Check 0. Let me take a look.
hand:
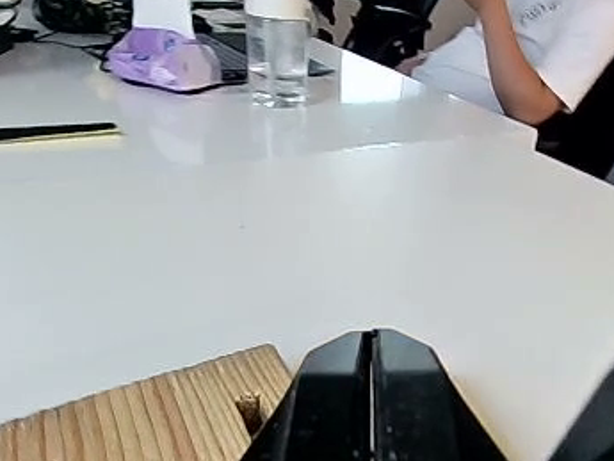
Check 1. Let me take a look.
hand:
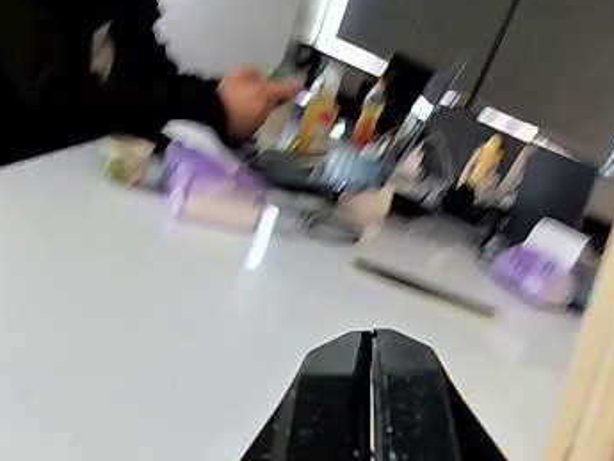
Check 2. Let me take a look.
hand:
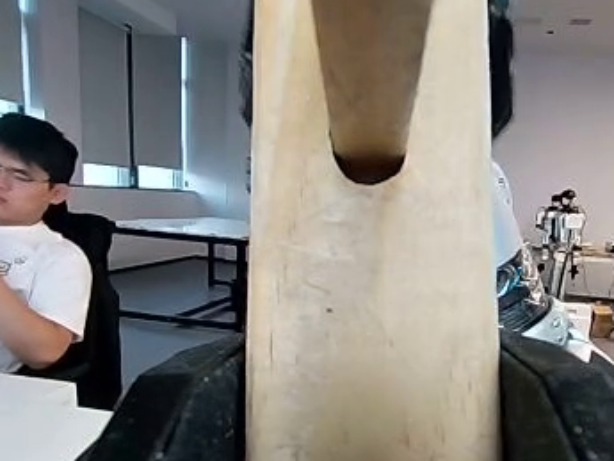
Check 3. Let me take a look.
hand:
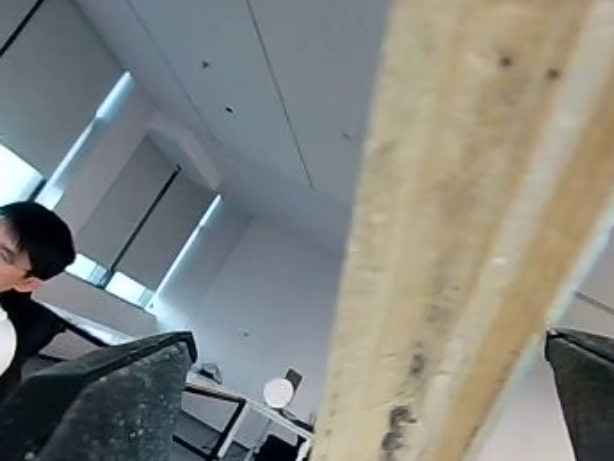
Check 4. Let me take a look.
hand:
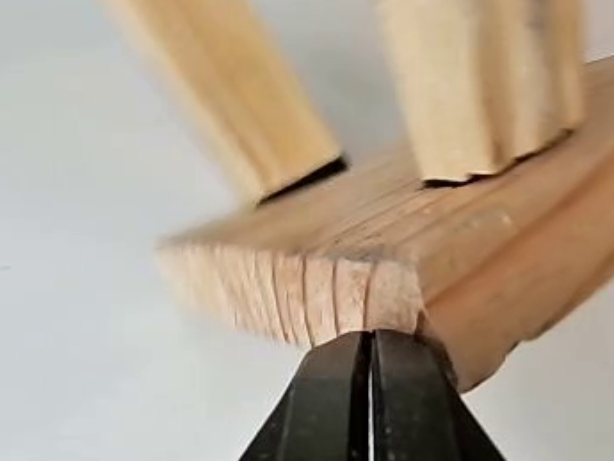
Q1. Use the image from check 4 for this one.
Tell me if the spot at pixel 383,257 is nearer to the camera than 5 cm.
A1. no

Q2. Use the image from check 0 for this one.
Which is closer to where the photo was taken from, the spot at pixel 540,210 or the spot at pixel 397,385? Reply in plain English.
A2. Closer: the spot at pixel 397,385

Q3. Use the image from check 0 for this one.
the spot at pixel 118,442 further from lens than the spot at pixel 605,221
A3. no

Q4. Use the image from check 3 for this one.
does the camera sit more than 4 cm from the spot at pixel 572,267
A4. yes

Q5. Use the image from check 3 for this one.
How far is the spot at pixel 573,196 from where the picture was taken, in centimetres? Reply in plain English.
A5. Somewhere near 8.1 cm.

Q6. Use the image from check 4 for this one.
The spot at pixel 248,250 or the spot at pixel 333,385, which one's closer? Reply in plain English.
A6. The spot at pixel 333,385, I think.

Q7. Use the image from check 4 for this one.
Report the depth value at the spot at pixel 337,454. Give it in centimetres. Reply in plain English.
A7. Roughly 6.2 cm from the viewpoint.

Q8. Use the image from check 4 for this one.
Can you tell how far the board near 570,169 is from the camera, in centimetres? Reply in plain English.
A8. I'd say 11.2 cm.

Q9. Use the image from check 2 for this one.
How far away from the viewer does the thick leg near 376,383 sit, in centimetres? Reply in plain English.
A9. About 7.5 cm from the camera.

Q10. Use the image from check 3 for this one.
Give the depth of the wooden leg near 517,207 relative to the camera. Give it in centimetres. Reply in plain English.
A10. That's 8.2 cm.

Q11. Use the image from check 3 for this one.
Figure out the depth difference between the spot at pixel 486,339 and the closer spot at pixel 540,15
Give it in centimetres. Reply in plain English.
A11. The gap is 3.1 cm.

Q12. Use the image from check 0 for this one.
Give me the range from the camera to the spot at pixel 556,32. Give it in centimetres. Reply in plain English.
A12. It's 110.2 cm away.

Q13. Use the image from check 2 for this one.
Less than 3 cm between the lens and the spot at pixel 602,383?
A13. no

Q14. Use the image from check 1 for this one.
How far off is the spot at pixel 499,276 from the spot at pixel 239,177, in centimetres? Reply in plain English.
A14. Just about 49.1 cm.

